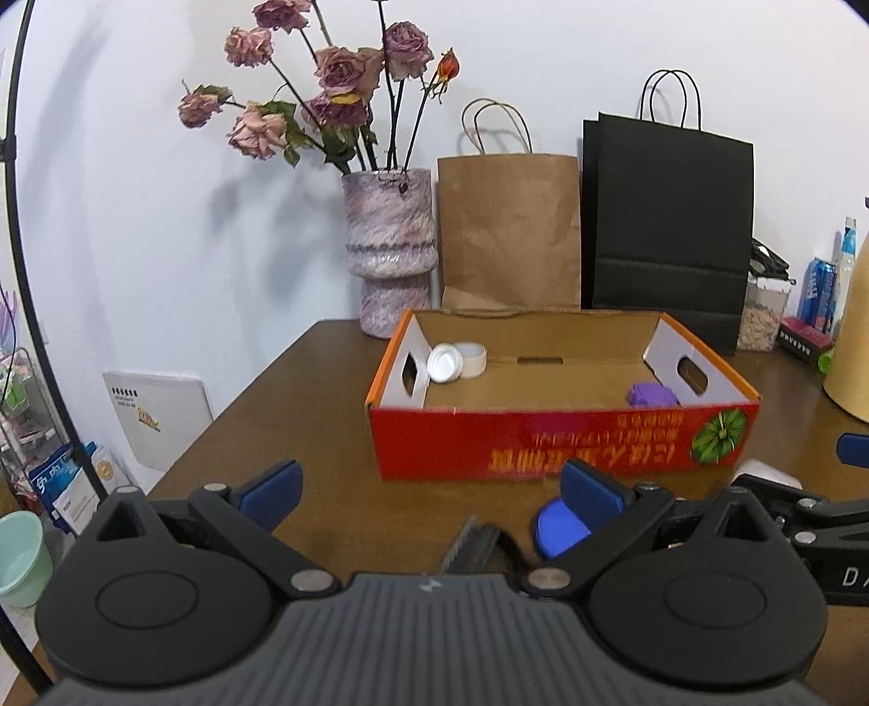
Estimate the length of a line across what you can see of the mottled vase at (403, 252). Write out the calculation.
True size ≈ 12.4 cm
Edges: (348, 257), (436, 250)
Size in the image = √((436 − 348)² + (257 − 250)²) = 88 px
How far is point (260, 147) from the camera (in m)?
0.393
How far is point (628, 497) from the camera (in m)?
0.093
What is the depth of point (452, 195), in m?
0.556
